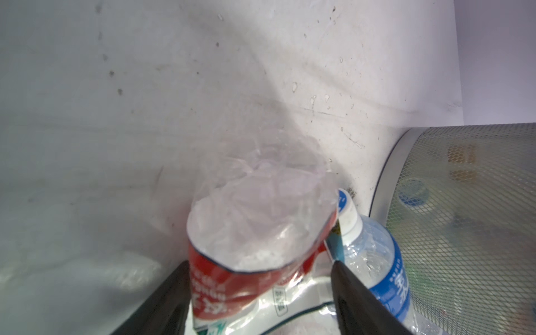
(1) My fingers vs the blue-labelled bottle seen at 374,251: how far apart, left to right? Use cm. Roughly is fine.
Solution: right: 8
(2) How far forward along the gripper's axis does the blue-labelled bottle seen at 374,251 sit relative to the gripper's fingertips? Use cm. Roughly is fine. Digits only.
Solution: 3
